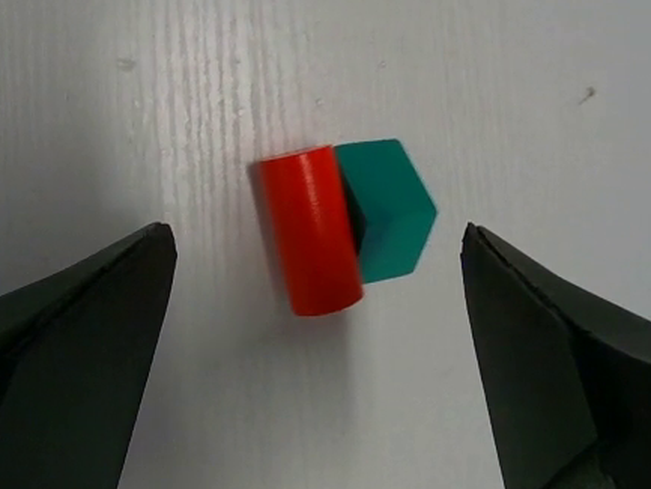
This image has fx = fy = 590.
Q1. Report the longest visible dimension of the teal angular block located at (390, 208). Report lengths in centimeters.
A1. 4.7

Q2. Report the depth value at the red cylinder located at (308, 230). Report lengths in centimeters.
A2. 17.6

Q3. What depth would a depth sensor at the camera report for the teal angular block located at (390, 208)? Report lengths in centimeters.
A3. 18.5

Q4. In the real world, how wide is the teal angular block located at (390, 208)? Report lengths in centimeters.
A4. 2.7

